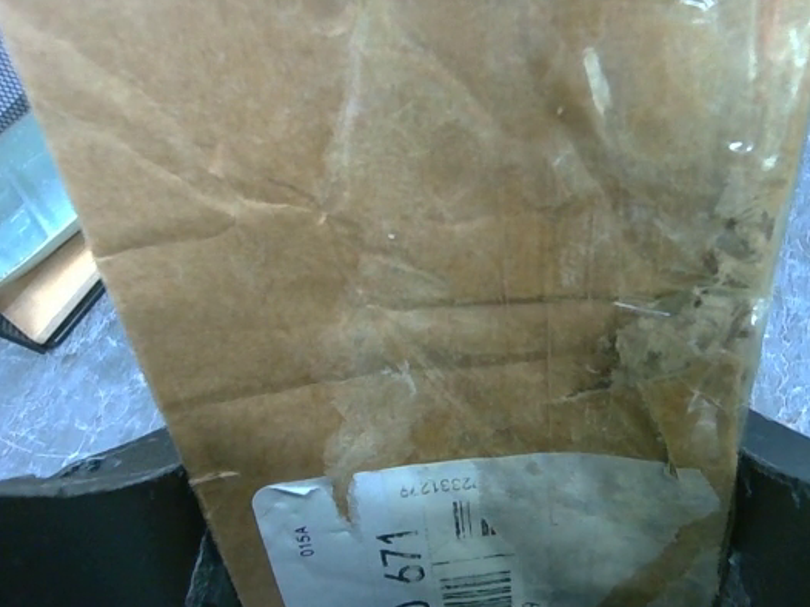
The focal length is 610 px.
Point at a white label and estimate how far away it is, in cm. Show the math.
Position in the image: (488, 552)
Endpoints: (274, 566), (670, 542)
Size in the image = sqrt((670 - 274)^2 + (566 - 542)^2) = 397 px
Actual size ≈ 5.4 cm
Depth = focal length * actual size / size in the image = 610 * 5.4 / 397 = 8.3 cm
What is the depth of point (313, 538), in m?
0.08
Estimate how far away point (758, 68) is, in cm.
6.1
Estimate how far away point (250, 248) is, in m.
0.07
